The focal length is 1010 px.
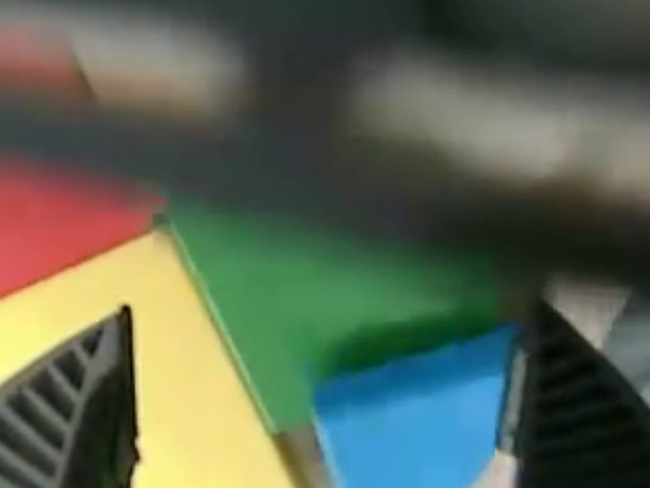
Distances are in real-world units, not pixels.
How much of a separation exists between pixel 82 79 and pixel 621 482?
0.079 meters

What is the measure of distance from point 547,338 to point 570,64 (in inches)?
1.39

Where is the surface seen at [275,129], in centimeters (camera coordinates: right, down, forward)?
(-0.6, -1.5, 13.1)

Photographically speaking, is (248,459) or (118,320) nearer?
(118,320)

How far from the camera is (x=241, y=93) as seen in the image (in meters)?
0.130

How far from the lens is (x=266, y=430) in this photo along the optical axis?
142mm

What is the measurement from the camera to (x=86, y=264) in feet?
0.441

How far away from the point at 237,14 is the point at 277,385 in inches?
1.97

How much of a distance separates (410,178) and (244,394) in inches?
1.48

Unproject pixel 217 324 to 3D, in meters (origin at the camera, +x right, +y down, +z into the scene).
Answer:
(-0.015, 0.011, 0.137)

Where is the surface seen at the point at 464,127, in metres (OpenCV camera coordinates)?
(0.018, -0.015, 0.132)

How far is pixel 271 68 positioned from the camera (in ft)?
0.423

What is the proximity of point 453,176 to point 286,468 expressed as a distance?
4.7cm

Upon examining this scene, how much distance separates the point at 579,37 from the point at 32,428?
0.264 ft

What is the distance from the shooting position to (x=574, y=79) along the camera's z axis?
0.131m

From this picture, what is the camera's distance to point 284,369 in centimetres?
13.8

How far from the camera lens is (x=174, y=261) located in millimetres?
134

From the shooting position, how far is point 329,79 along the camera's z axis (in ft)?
0.425

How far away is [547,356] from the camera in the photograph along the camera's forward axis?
0.118 meters
